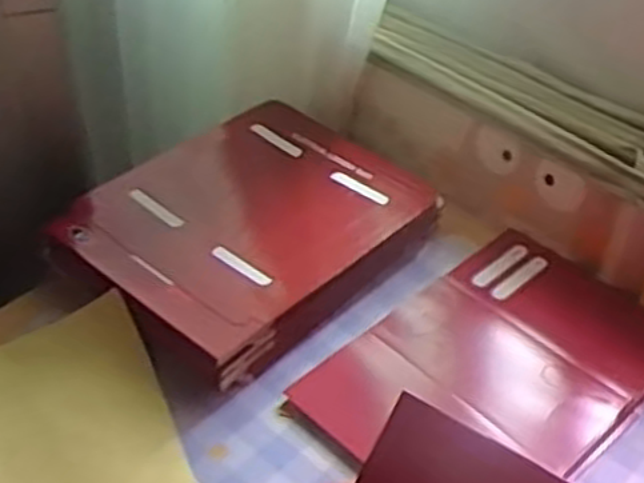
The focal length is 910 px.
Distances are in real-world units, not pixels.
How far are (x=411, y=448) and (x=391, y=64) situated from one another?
1.374 ft

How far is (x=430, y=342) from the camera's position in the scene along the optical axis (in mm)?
695

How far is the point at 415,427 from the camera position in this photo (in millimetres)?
461

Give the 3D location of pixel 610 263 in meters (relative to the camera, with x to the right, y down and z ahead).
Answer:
(0.231, 0.018, 0.723)

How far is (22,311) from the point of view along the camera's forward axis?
0.69 metres

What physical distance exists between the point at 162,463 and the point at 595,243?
0.38 meters

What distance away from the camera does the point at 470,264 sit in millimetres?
736

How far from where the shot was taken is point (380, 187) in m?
0.78

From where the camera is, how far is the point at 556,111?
0.73m

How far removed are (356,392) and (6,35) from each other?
391 millimetres

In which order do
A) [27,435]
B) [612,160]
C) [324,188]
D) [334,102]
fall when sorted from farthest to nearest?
1. [334,102]
2. [324,188]
3. [612,160]
4. [27,435]

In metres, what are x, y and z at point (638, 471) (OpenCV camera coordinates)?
(0.212, 0.154, 0.604)

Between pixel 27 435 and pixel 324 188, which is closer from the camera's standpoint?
pixel 27 435

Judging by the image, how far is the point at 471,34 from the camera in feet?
2.65

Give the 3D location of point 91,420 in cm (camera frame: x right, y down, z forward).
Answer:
(-15.2, 11.8, 60.5)

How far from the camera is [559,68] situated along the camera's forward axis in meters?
0.82

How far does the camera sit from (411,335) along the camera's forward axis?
69.1 centimetres

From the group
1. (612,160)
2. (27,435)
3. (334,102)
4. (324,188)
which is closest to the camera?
(27,435)

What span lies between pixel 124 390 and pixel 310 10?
0.37m

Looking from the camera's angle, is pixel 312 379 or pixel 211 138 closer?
pixel 312 379

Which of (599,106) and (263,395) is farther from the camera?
(599,106)

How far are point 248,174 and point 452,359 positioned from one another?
24.4cm

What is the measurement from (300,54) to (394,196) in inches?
6.99
